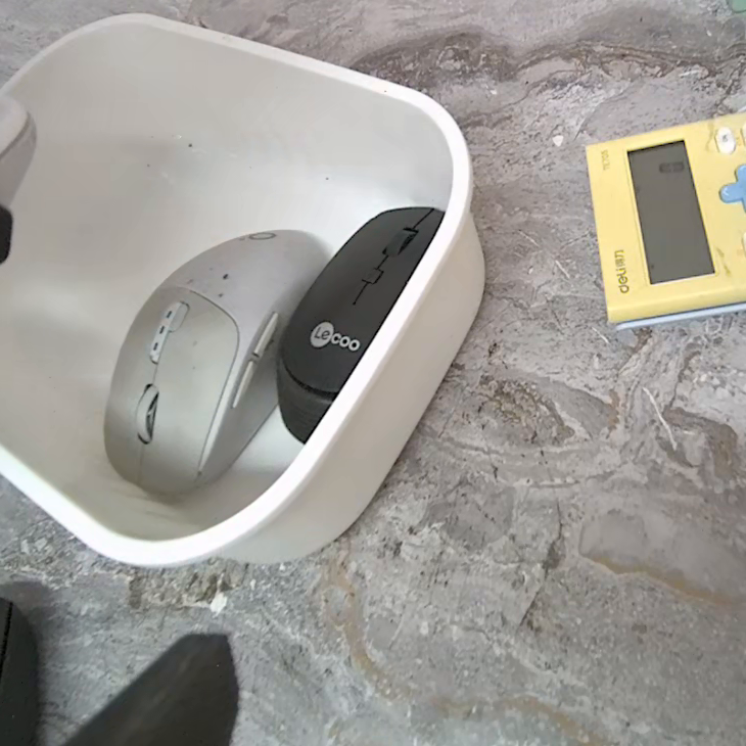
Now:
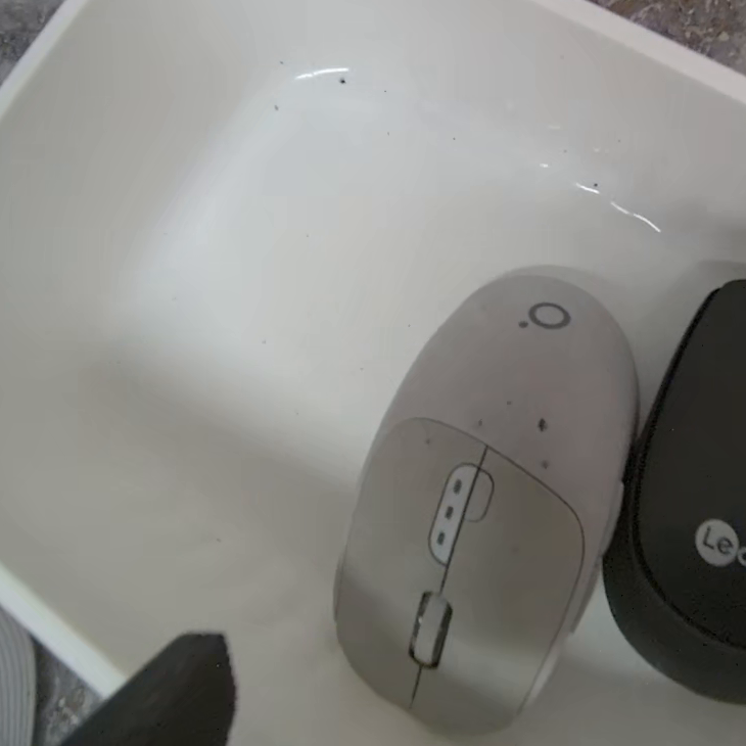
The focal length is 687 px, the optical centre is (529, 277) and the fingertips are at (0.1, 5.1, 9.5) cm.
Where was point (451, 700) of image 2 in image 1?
[160, 464]
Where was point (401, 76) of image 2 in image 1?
[217, 133]
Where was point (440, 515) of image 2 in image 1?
[157, 332]
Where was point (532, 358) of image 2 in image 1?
[237, 249]
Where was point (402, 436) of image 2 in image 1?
[151, 303]
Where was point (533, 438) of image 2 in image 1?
[217, 283]
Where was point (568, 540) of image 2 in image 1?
[228, 335]
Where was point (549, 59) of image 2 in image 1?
[277, 94]
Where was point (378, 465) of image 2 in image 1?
[136, 324]
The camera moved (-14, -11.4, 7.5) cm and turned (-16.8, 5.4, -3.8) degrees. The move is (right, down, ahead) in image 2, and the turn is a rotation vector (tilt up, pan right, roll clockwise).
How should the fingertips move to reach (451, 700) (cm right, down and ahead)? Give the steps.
In image 1: (160, 464)
Lens distortion: small
Corrected for the turn = (160, 464) rotated by (16.8, -5.4, 3.8) degrees = (80, 235)
Parallax in y = 235 − 700 = -465 px
Pixels from centre = 235 − 277 = -42 px
Depth = (focal length × move down − pixels from centre × move ahead) / parallax = (687 × (-11.4) − (-42) × 7.5) / (-465) = (-7831.8 − (-315)) / (-465) = -7516.8 / (-465) = 16.2 cm
Right of the camera ≈ -1.8 cm
Down from the camera ≈ 9.3 cm
Offset = (right, down, depth) − fingertips = (-1.8, 9.3, 16.2) − (0.1, 5.1, 9.5) = (-1.9, 4.2, 6.7) cm
If I closed now, would that point be between the fingertips? no
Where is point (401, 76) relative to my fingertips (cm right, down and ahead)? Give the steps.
In image 1: (217, 133)
Lens distortion: small
Corrected for the turn = (217, 133) rotated by (16.8, -5.4, 3.8) degrees = (109, -141)
Parallax in x = 109 − 401 = -292 px
Pixels from centre = 109 − 529 = -420 px
Depth = (focal length × move right − pixels from centre × move ahead) / parallax = (687 × (-14) − (-420) × 7.5) / (-292) = (-9618 − (-3150)) / (-292) = -6468 / (-292) = 22.2 cm
Right of the camera ≈ -4.1 cm
Down from the camera ≈ -6.1 cm
Offset = (right, down, depth) − fingertips = (-4.1, -6.1, 22.2) − (0.1, 5.1, 9.5) = (-4.2, -11.2, 12.7) cm
If I closed now, would that point be between the fingertips? no
